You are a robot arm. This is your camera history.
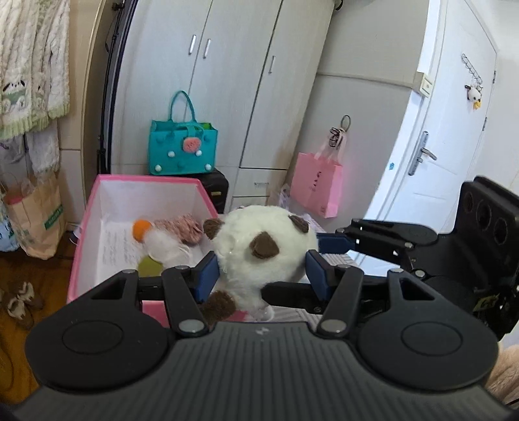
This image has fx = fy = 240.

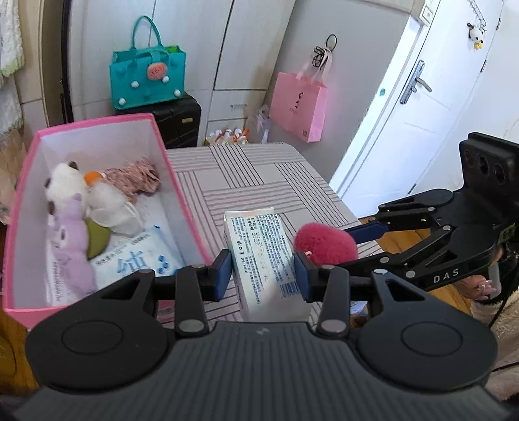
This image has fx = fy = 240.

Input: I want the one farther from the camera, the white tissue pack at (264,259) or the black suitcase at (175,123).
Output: The black suitcase
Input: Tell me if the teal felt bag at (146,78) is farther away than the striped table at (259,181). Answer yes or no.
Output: Yes
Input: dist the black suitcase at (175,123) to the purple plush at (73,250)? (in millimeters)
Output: 795 millimeters
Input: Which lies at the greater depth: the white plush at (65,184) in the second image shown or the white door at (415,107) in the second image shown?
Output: The white door
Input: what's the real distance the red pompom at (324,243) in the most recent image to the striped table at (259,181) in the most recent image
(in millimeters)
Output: 289 millimeters
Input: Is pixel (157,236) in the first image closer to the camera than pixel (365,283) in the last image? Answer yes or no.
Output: No
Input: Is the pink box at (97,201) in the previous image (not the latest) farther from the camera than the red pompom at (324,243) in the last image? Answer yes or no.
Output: Yes
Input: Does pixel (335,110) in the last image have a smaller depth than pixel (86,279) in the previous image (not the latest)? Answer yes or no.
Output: No
